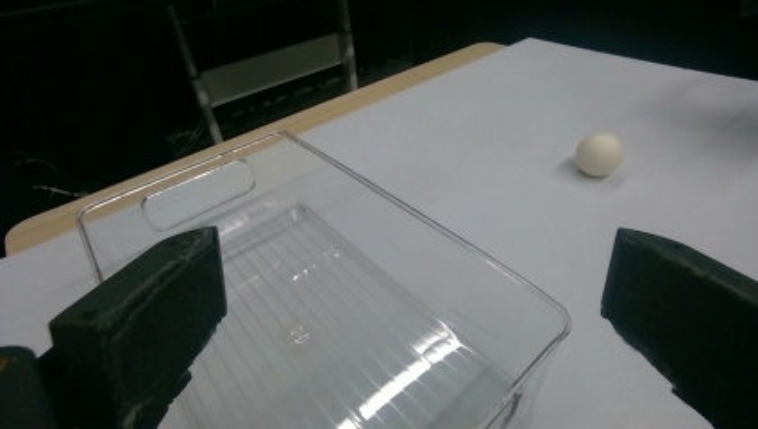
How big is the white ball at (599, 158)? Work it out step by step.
Physical span ≈ 3.8 cm
Opposite edges: (599, 134), (599, 176)
Apparent span = 176 - 134 = 42 px
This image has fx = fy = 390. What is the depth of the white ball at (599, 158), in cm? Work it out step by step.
Distance from the camera = focal length * physical span / apparent span = 390 * 3.8 / 42 = 35.3 cm
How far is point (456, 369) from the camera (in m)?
0.237
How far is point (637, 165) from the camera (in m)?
0.386
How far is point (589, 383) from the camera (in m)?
0.226
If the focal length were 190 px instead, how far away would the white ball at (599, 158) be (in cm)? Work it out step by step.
Distance from the camera = focal length * physical span / apparent span = 190 * 3.8 / 42 = 17.2 cm
